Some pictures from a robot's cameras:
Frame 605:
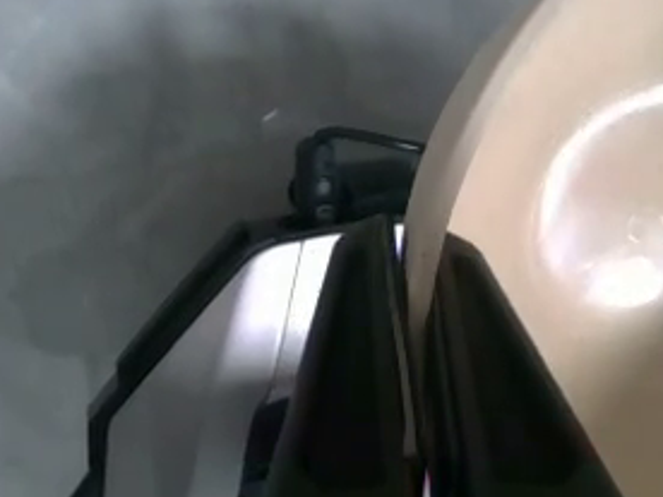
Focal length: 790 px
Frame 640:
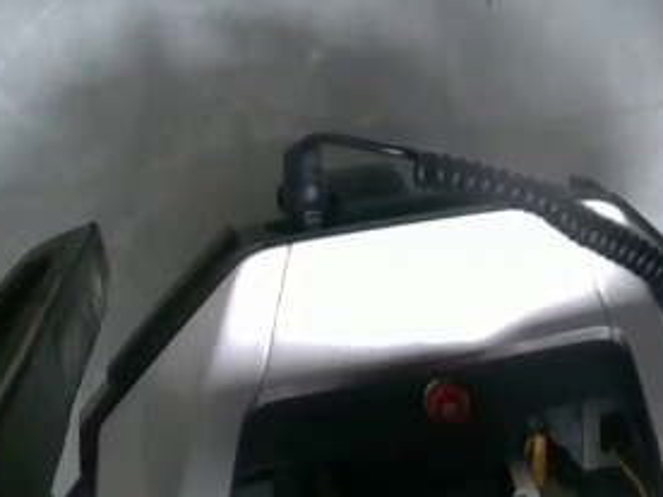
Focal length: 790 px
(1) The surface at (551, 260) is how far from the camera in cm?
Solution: 46.8 cm
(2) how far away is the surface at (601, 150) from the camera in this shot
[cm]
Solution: 73.0 cm
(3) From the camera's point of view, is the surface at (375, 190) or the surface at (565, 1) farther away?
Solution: the surface at (565, 1)
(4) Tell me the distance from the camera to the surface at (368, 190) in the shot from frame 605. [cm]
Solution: 46.8 cm
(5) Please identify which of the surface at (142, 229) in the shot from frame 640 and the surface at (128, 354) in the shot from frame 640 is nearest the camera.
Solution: the surface at (128, 354) in the shot from frame 640
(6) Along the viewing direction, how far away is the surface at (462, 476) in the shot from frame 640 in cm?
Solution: 52.5 cm
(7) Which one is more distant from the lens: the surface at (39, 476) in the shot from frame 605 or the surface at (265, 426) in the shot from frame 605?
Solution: the surface at (39, 476) in the shot from frame 605
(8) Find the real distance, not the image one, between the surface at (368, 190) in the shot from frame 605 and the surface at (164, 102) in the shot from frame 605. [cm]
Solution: 23.4 cm
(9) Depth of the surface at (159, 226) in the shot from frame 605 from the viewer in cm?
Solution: 65.6 cm
